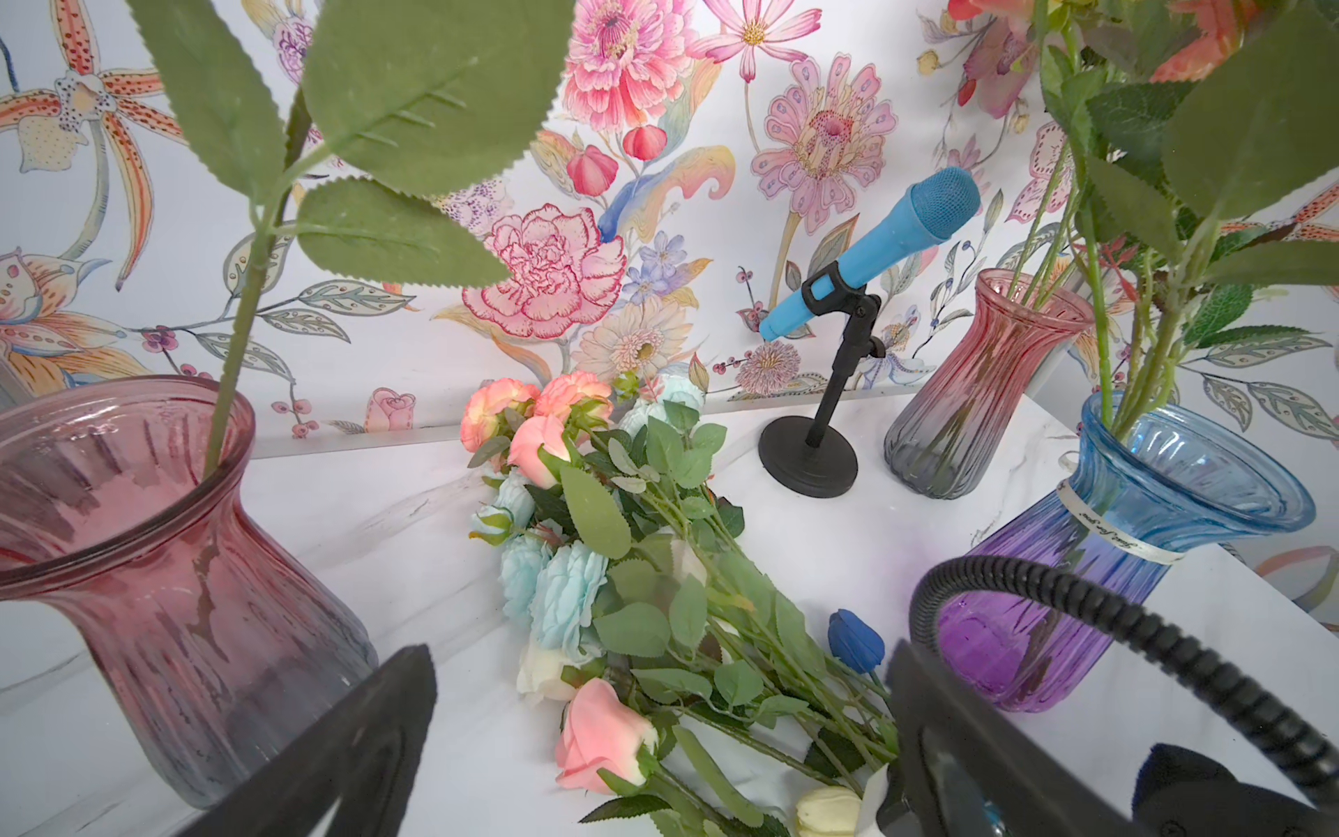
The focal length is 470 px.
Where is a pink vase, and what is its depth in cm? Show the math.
Location: (941, 440)
Endpoints: (923, 493), (1031, 308)
Span in the image = sqrt((1031 - 923)**2 + (493 - 308)**2) = 214 px
True span ~ 20.4 cm
Distance = focal length * true span / span in the image = 470 * 20.4 / 214 = 44.8 cm
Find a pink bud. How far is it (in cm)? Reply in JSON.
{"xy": [593, 169], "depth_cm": 41.7}
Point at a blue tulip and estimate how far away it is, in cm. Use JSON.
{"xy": [853, 640], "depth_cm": 35.0}
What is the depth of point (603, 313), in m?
0.502
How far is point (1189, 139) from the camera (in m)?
0.166
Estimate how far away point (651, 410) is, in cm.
46.4
